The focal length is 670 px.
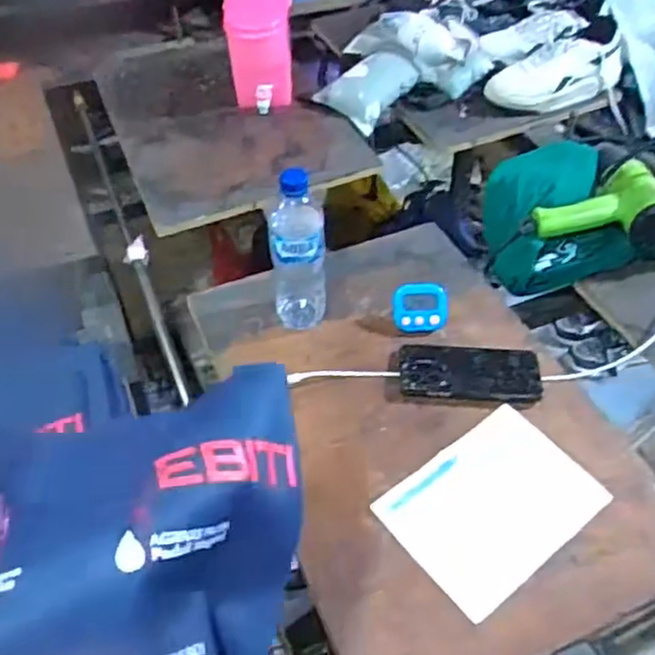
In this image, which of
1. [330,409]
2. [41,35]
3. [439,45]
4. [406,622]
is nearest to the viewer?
[406,622]

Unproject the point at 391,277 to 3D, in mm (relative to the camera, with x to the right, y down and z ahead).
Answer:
(92, -73, 965)

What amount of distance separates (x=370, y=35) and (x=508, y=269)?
697mm

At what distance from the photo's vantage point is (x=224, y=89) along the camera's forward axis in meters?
1.41

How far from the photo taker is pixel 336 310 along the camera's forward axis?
0.96 meters

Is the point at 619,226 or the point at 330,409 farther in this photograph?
the point at 619,226

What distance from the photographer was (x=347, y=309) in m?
0.94

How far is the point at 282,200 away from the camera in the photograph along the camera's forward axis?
0.78 m

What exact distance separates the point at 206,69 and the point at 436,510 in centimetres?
112.3

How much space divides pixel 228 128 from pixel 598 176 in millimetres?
664

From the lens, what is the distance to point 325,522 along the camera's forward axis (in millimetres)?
721

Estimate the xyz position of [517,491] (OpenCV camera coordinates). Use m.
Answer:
(0.200, 0.173, 0.709)

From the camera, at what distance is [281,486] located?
43.4 cm

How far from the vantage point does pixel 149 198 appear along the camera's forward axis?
1154 millimetres

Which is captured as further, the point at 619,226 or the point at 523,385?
the point at 619,226

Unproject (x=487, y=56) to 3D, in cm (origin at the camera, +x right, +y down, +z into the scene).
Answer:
(31.0, -52.5, 130.3)

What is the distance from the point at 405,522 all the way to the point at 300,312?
1.071ft

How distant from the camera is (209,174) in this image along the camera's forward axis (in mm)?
1162

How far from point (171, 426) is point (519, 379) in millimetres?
504

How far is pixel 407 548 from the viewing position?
0.70m

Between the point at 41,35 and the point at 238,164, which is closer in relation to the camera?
the point at 238,164

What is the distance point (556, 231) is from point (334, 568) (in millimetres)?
557

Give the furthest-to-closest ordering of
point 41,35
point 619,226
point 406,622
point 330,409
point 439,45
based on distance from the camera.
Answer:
point 41,35
point 439,45
point 619,226
point 330,409
point 406,622
